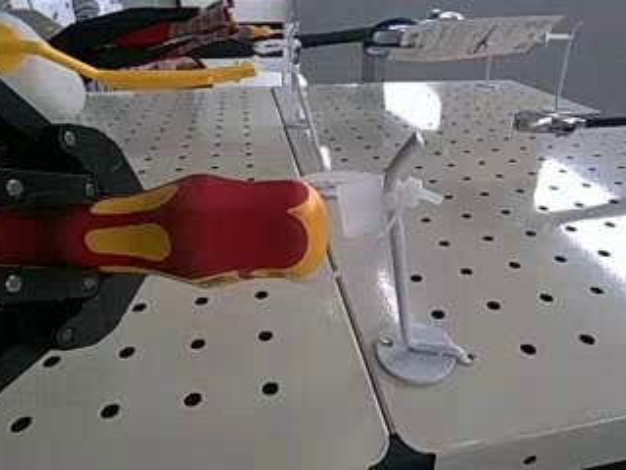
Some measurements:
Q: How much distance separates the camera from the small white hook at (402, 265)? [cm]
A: Close to 15.1cm.
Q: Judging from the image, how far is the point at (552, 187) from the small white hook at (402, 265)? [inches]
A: I get 9.3in.
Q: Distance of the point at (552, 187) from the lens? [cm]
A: Estimated at 32.3cm.
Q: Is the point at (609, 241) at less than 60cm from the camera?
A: Yep.
